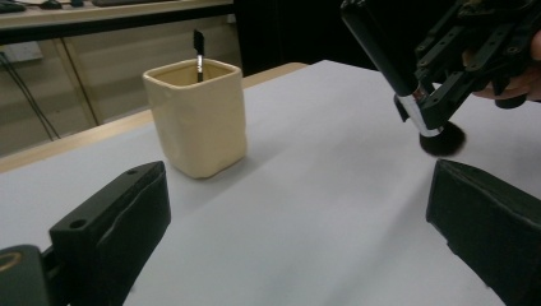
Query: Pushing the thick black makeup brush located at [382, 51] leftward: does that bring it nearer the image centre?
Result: yes
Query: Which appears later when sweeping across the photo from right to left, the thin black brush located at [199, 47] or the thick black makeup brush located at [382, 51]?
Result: the thin black brush
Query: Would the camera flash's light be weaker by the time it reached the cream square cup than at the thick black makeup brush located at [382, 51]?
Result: yes
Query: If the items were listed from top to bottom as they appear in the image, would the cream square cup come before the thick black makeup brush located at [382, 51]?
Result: no
